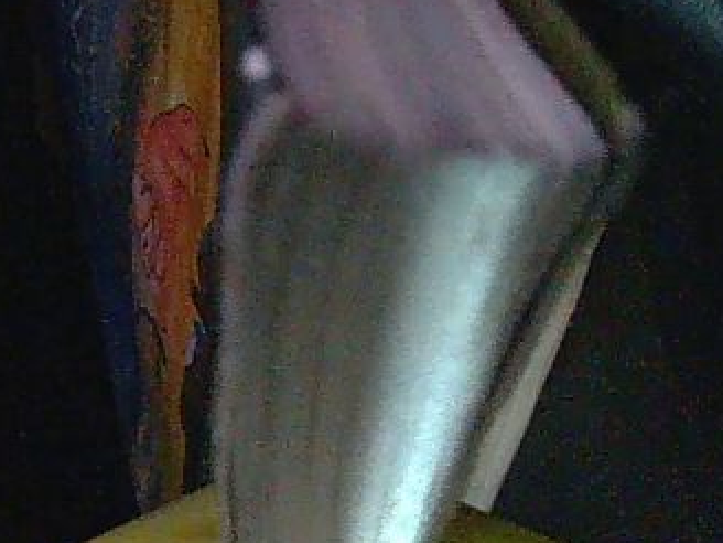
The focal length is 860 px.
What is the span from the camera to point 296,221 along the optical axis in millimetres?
54

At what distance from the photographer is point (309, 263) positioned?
55mm

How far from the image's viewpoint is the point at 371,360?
0.186 ft

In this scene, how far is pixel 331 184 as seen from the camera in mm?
53

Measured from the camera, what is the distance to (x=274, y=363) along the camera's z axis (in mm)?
57

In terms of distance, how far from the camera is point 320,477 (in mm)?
59

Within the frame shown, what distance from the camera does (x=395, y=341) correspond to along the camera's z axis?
56 millimetres
